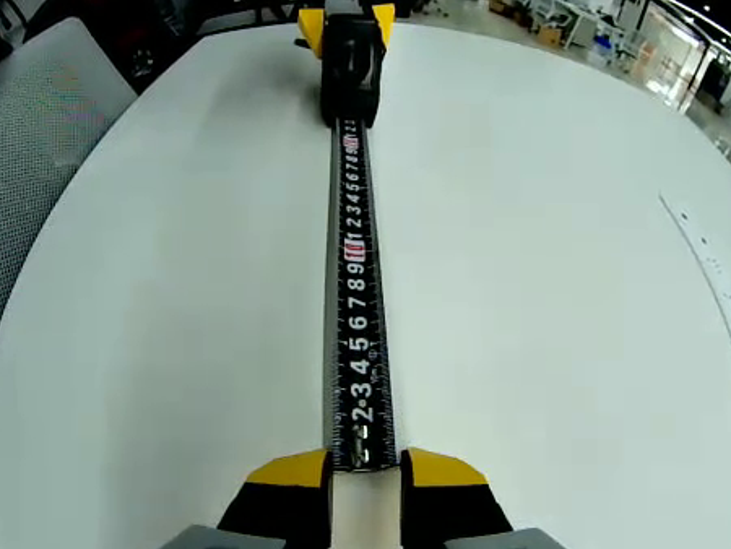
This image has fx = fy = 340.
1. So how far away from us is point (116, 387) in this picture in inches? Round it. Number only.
5
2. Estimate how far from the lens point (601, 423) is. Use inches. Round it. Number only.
5
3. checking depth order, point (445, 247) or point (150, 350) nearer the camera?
point (150, 350)
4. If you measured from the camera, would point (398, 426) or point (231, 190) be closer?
point (398, 426)
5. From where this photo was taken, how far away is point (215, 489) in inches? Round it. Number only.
4
